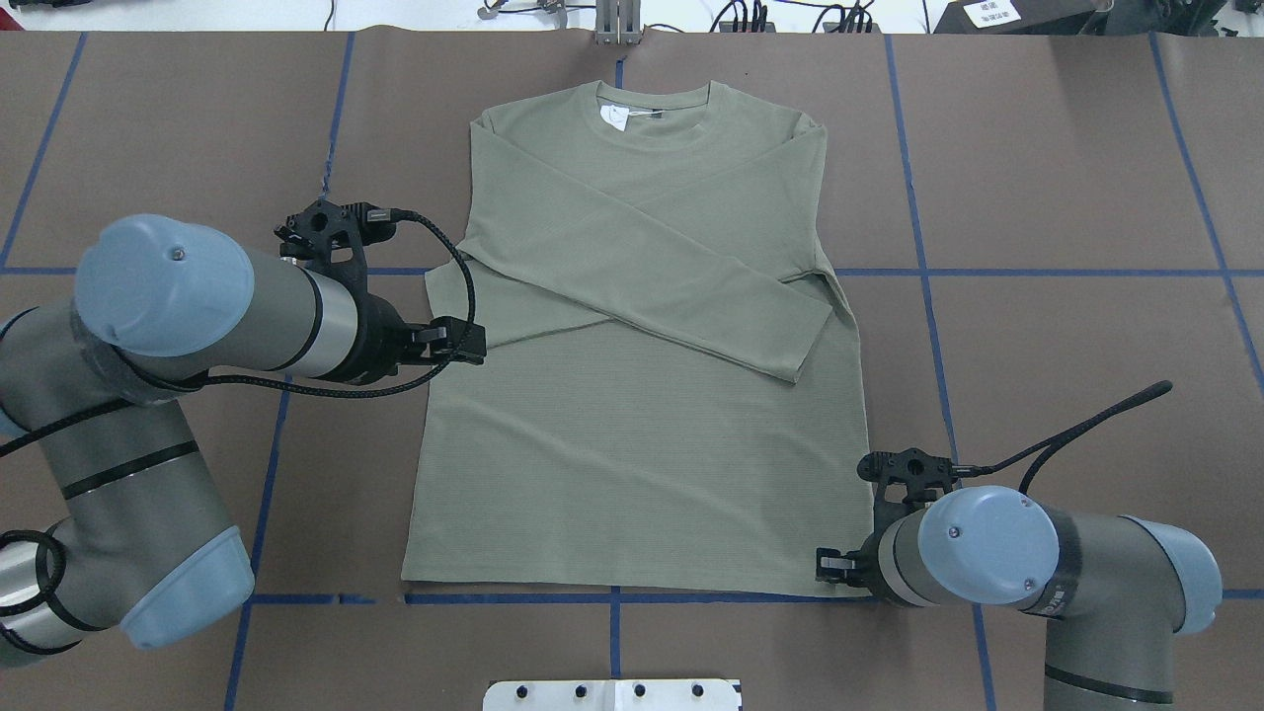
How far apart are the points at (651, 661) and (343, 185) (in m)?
0.722
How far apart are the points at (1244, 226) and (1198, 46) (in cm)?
30.8
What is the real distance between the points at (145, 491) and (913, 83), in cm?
104.3
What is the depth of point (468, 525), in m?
0.782
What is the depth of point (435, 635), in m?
0.740
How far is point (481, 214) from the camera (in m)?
0.902
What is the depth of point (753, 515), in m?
0.786
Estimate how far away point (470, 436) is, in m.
0.819
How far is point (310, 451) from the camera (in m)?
0.813
